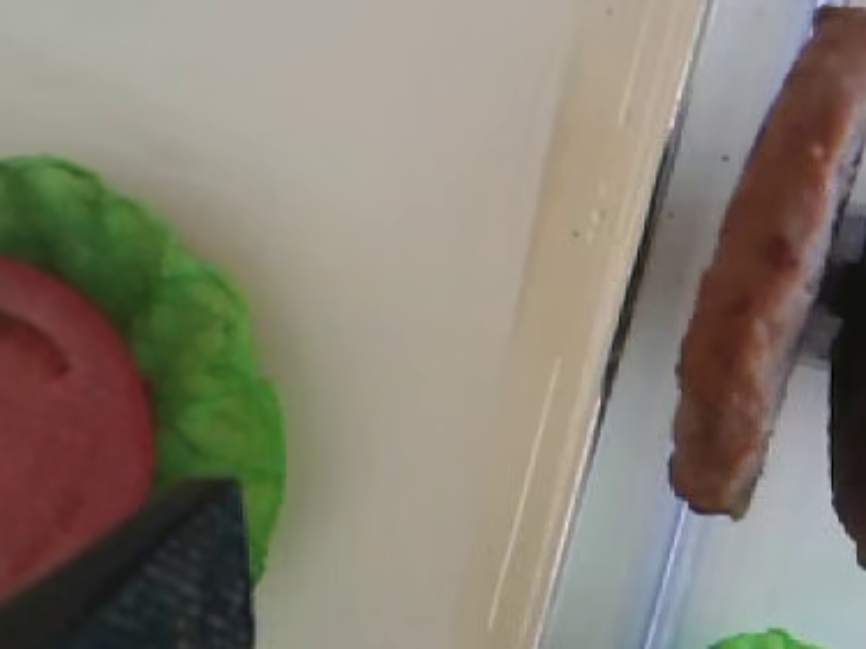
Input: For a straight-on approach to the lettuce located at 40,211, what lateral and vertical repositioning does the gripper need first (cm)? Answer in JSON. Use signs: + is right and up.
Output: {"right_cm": -11.1, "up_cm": 0.3}
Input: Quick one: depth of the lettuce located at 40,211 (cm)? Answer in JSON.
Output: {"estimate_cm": 23.2}
